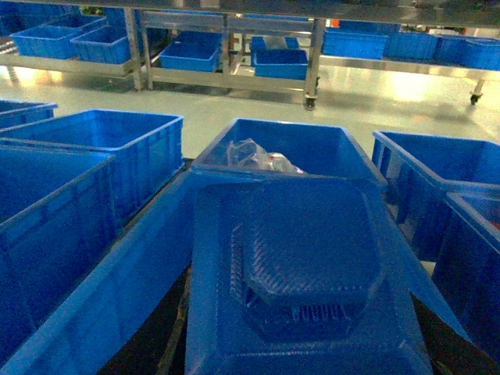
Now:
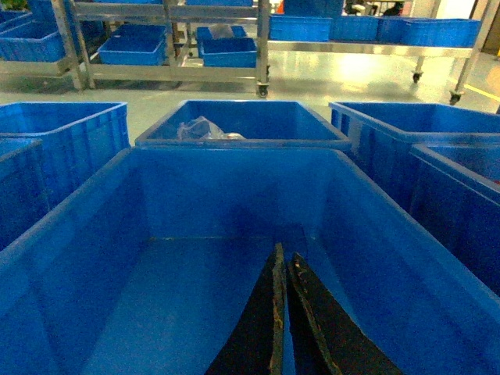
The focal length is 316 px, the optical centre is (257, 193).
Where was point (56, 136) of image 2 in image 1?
[125, 151]
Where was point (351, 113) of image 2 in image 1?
[393, 148]
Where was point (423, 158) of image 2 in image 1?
[455, 209]
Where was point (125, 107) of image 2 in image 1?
[182, 120]
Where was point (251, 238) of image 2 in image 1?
hidden
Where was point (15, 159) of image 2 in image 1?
[95, 174]
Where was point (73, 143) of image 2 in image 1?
[137, 156]
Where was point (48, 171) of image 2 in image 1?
[116, 181]
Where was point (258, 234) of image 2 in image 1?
hidden
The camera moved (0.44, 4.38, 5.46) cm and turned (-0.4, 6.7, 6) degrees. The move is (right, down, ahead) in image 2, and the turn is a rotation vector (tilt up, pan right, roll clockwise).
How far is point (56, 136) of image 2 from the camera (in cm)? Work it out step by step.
Same point in image 1: (125, 151)
Lens distortion: small
With the camera's turn undone = (125, 151) rotated by (0.4, -6.7, -6) degrees = (75, 163)
Parallax in y = 163 - 136 = 27 px
Pixels from centre = 163 - 193 = -30 px
Depth = (focal length * move down - pixels from centre * move ahead) / parallax = (316 * 4.38 - (-30) * 5.46) / 27 = (1384.08 - (-163.8)) / 27 = 1547.88 / 27 = 57.3 cm
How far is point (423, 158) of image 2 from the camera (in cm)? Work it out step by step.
Same point in image 1: (455, 209)
Lens distortion: small
With the camera's turn undone = (455, 209) rotated by (0.4, -6.7, -6) degrees = (407, 188)
Parallax in y = 188 - 158 = 30 px
Pixels from centre = 188 - 193 = -5 px
Depth = (focal length * move down - pixels from centre * move ahead) / parallax = (316 * 4.38 - (-5) * 5.46) / 30 = (1384.08 - (-27.3)) / 30 = 1411.38 / 30 = 47.0 cm
